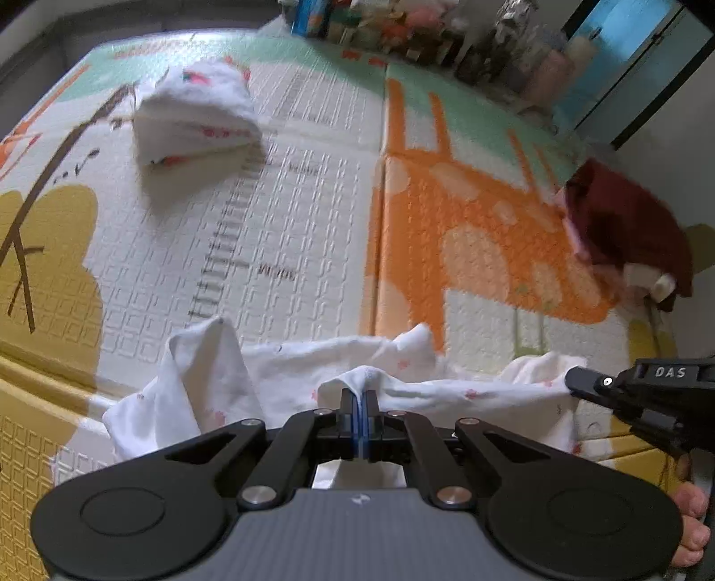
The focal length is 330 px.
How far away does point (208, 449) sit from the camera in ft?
0.25

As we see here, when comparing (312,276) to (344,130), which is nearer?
(312,276)

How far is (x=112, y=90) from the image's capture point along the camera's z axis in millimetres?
294

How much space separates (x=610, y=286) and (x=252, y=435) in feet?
1.56

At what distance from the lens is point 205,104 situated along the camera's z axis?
0.739 ft

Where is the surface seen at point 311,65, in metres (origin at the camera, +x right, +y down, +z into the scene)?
(-0.068, -0.369, 0.385)

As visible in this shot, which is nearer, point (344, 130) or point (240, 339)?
point (240, 339)

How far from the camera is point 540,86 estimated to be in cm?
52.5

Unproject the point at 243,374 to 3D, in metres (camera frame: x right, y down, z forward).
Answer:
(-0.066, 0.033, 0.184)

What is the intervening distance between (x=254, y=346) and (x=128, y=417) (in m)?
0.10

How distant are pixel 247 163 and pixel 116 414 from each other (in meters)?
0.23

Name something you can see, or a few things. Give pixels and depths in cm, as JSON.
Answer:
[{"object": "mat", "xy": [312, 215], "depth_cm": 26.7}]

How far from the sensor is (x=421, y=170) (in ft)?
1.08

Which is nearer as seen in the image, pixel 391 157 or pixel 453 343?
pixel 453 343

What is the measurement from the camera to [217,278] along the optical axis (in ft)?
0.74

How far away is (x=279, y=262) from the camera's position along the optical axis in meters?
0.24

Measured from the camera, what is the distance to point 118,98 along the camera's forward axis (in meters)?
0.28

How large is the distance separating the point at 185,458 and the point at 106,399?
0.533 ft
